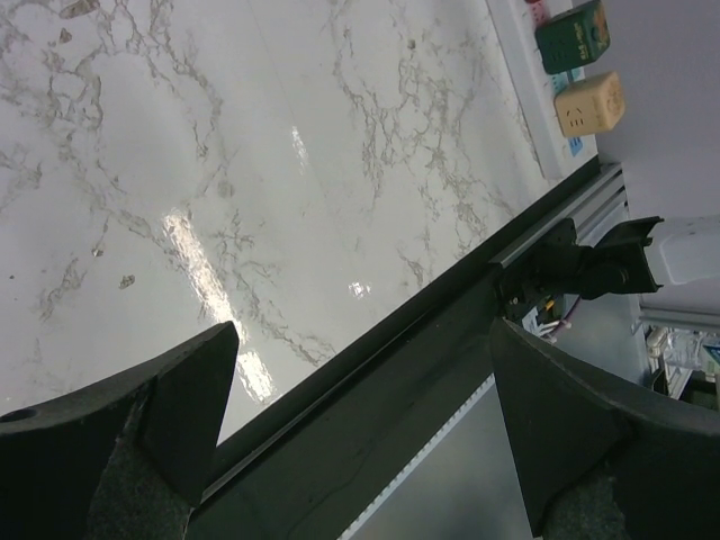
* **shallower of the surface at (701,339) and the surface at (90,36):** the surface at (90,36)
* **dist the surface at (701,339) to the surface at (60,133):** 104 cm
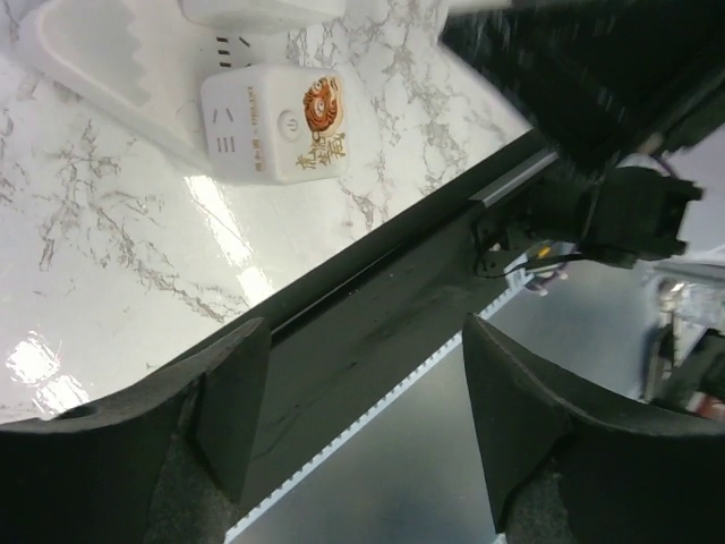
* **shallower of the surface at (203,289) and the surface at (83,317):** the surface at (83,317)
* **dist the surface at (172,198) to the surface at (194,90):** 7 cm
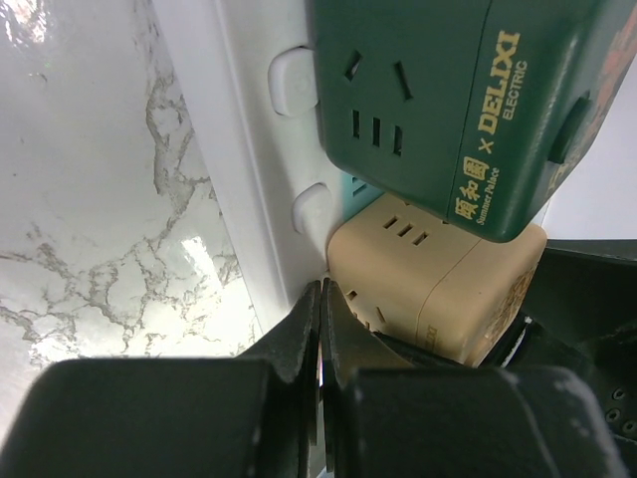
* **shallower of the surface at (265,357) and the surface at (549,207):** the surface at (265,357)
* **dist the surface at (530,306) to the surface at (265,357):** 14 cm
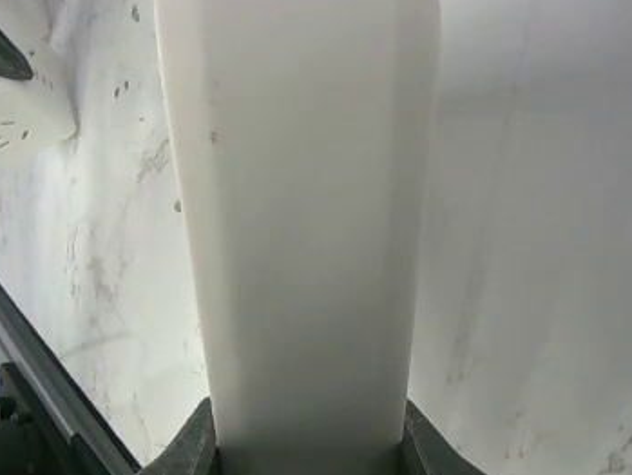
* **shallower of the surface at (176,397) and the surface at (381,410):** the surface at (381,410)
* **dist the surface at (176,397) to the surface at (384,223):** 25 cm
